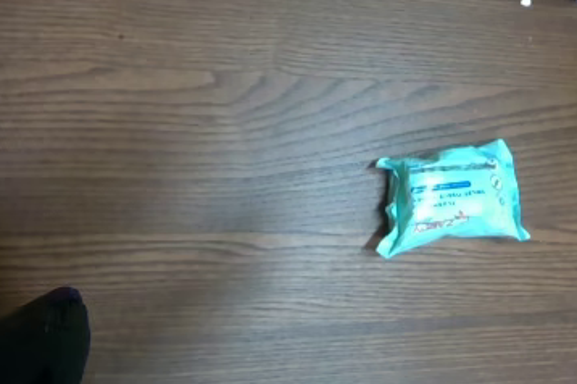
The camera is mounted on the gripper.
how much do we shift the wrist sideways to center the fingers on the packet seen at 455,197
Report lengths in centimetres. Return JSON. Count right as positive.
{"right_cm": 7.4}

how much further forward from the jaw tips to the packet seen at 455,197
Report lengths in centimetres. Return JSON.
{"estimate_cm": 26.0}

